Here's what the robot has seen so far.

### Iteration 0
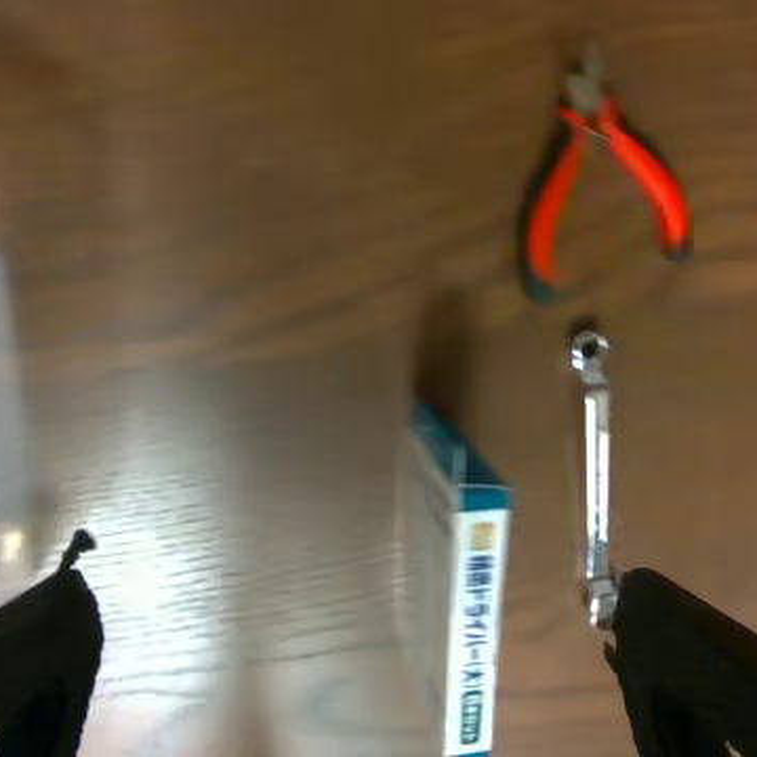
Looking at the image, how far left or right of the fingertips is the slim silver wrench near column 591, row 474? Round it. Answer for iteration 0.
right 12 cm

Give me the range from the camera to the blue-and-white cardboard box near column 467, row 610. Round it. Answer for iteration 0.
approximately 27 cm


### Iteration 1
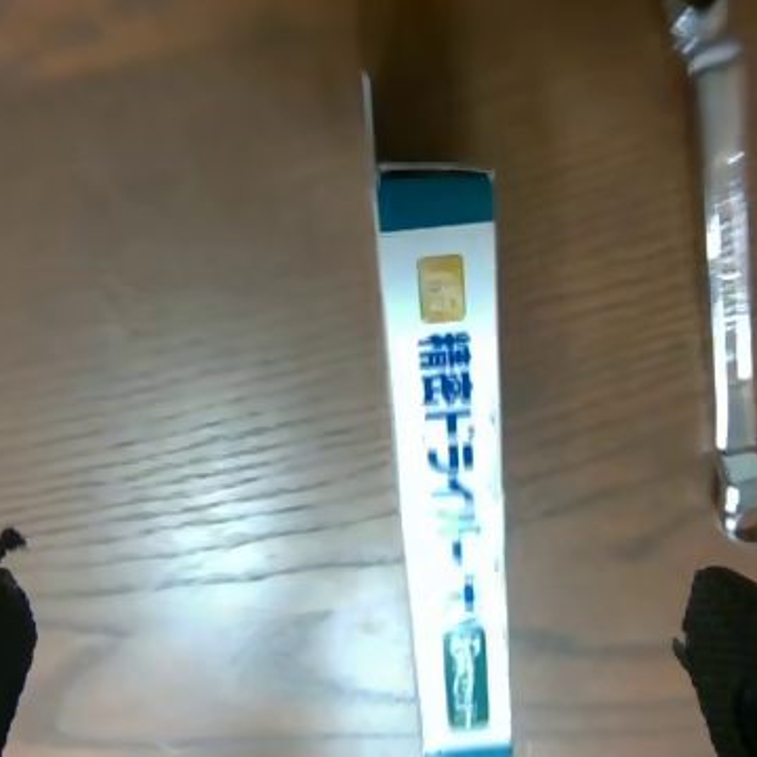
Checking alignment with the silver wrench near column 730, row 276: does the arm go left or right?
right


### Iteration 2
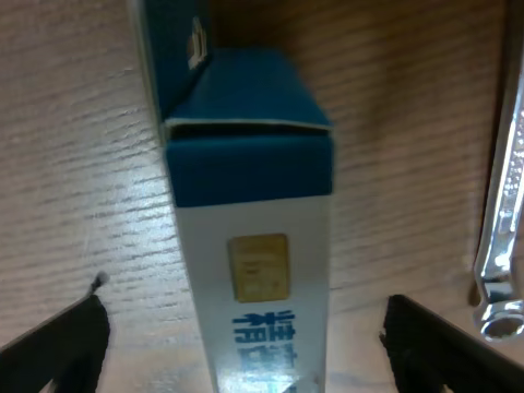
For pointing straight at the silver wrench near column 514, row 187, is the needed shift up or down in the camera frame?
up

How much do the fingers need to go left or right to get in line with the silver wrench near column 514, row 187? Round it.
right 9 cm

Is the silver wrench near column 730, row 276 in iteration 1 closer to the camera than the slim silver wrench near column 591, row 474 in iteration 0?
yes

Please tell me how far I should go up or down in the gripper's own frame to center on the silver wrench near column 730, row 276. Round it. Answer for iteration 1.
up 2 cm

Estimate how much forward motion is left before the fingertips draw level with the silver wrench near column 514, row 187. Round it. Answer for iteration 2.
approximately 4 cm

